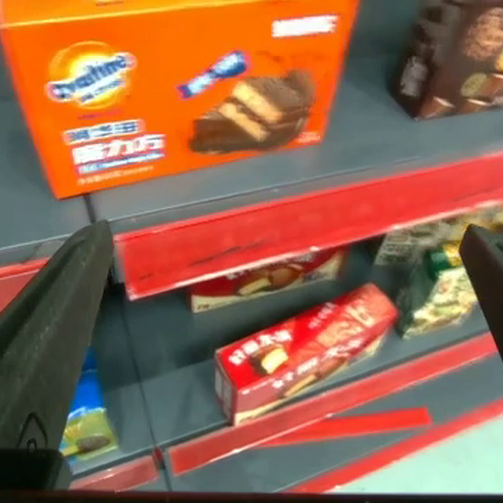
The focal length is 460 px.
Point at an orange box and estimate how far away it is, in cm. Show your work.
Position in the image: (171, 85)
Endpoints: (20, 98), (331, 98)
Size in the image = 331 - 20 = 311 px
Physical size ≈ 16.9 cm
Distance = focal length × physical size / size in the image = 460 × 16.9 / 311 = 25.0 cm
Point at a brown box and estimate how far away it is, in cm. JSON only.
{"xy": [478, 39], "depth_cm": 29.4}
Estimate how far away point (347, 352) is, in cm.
57.4
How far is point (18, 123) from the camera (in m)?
0.29
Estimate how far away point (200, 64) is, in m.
0.23
